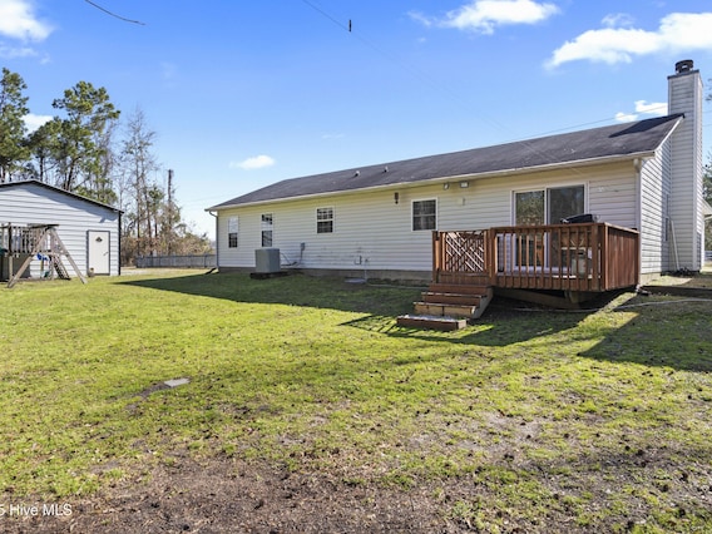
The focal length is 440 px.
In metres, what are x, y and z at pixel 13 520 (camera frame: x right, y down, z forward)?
(-1.81, 1.34, 2.34)

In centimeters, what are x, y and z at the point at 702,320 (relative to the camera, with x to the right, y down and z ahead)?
(501, 77, 629)

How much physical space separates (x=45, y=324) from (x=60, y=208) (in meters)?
11.9

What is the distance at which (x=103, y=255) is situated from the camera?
18561 mm

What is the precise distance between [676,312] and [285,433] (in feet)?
21.4

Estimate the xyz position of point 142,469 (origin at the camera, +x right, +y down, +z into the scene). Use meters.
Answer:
(-1.37, 1.30, 2.83)

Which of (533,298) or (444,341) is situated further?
(533,298)

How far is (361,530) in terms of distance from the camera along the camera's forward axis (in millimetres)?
2119

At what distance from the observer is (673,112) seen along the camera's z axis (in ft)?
38.9

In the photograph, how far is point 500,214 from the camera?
10788 millimetres

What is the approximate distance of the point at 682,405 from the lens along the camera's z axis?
3.49 metres

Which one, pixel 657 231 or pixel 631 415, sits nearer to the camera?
pixel 631 415

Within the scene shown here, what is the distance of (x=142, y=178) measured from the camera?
3595 centimetres

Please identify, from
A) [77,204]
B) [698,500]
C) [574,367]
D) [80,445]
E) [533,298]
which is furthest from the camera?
[77,204]

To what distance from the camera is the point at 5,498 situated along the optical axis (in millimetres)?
2562

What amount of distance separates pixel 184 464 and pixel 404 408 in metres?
1.71

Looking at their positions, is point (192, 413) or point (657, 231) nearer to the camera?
point (192, 413)

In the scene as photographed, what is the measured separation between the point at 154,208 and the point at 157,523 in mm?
37707

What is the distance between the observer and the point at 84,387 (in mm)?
4446

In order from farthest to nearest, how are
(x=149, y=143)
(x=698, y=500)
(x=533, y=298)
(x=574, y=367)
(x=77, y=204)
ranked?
(x=149, y=143)
(x=77, y=204)
(x=533, y=298)
(x=574, y=367)
(x=698, y=500)

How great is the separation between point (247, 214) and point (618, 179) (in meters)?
12.5

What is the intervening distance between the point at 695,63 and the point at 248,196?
15.4 metres

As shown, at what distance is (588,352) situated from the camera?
17.0ft
